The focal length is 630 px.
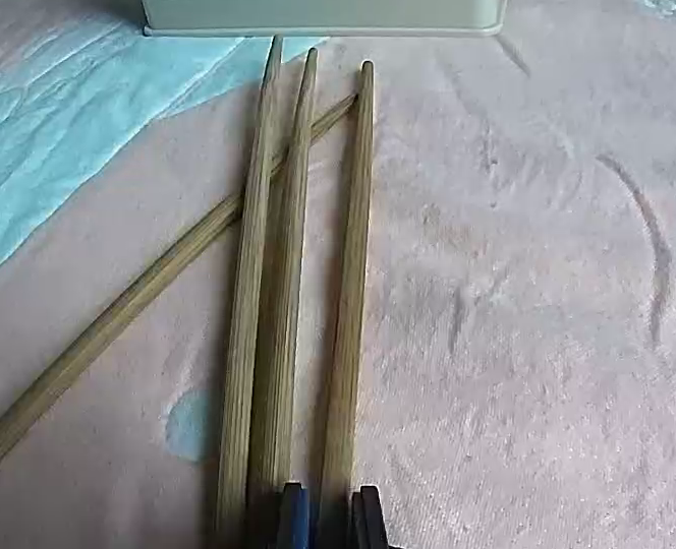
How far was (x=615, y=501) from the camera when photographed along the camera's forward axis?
0.118 metres

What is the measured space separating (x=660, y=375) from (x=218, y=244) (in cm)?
13.0

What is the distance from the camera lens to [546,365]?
0.471ft

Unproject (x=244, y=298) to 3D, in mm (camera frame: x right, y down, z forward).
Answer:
(-24, 6, 163)

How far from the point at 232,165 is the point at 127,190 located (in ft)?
0.129

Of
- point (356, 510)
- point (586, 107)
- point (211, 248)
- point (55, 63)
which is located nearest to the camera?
point (356, 510)

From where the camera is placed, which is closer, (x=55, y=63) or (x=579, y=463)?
(x=579, y=463)

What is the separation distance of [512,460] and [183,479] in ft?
0.243

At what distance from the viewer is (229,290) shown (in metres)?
0.174

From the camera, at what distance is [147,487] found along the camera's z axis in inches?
5.27

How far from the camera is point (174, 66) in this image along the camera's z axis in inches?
11.26

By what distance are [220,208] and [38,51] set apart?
0.812ft

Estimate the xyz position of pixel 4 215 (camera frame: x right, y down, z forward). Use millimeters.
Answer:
(-129, -26, 220)

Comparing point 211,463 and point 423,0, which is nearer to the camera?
point 211,463

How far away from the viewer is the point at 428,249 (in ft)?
0.576

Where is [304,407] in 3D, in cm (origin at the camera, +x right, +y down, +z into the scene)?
(-0.8, 3.1, 14.3)

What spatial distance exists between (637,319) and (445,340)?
5.2 cm

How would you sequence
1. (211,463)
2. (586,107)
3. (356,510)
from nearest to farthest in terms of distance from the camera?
1. (356,510)
2. (211,463)
3. (586,107)

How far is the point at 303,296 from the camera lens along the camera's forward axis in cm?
16.8

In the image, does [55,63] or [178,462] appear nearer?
[178,462]

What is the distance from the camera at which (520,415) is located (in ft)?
0.444

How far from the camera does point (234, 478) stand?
129mm

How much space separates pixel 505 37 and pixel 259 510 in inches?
9.37
